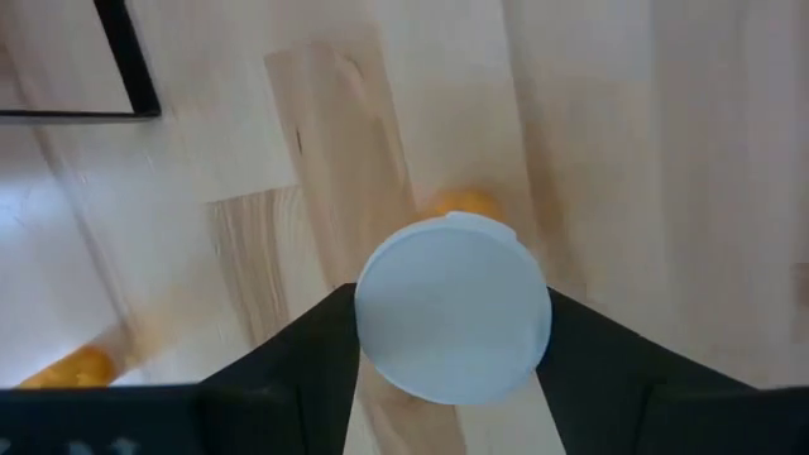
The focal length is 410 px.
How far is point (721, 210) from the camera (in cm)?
14.4
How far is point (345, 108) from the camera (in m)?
0.149
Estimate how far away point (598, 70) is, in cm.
13.7
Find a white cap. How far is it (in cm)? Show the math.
Location: (454, 327)
Edges: (398, 232), (509, 393)
Apparent size = √((509 - 398)² + (393 - 232)²) = 196 px
Actual size ≈ 4.5 cm
Distance from the camera = focal length × actual size / apparent size = 410 × 4.5 / 196 = 9.4 cm
